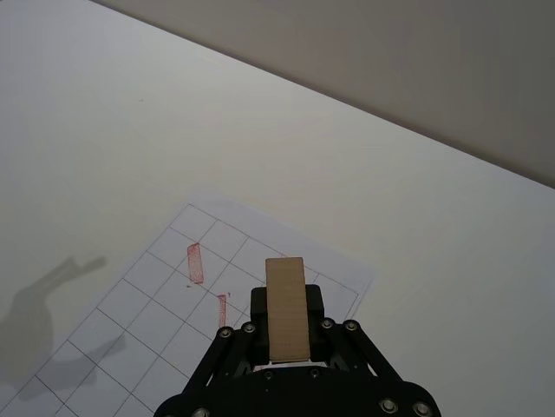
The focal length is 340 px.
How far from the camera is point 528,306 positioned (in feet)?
0.899

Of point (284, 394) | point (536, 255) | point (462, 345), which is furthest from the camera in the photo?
point (536, 255)

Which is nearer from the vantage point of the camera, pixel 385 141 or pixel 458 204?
pixel 458 204

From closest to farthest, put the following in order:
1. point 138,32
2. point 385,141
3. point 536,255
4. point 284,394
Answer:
point 284,394
point 536,255
point 385,141
point 138,32

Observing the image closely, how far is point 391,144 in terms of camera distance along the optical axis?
37.6 cm

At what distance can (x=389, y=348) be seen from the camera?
26.9 cm

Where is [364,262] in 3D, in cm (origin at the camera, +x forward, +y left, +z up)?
(30.7, -8.2, -4.8)

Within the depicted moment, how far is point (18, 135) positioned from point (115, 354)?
0.326 m

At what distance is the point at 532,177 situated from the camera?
33.9cm

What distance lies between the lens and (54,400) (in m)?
0.267

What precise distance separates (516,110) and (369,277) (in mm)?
200

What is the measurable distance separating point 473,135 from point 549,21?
0.118 m

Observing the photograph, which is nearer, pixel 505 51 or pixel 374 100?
pixel 505 51

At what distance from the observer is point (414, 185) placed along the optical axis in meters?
0.345

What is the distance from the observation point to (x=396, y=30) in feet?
1.057

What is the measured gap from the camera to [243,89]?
0.452 meters

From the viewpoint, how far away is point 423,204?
1.091 ft

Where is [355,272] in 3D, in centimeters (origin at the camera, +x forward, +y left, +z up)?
(30.3, -7.2, -5.6)

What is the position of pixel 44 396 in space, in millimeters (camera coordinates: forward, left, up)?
(270, 182, -149)

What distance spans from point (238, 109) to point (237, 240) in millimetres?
186

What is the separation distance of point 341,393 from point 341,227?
0.235m

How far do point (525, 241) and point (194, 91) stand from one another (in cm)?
41.1

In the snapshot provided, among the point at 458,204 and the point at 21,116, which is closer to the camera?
the point at 458,204
